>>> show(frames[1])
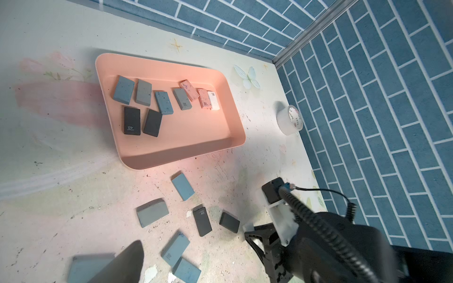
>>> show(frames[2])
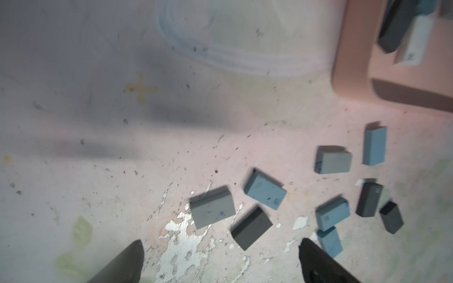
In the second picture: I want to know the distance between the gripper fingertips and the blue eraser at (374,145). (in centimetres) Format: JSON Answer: {"value_cm": 22.7}
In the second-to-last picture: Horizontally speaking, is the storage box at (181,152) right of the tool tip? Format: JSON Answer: {"value": false}
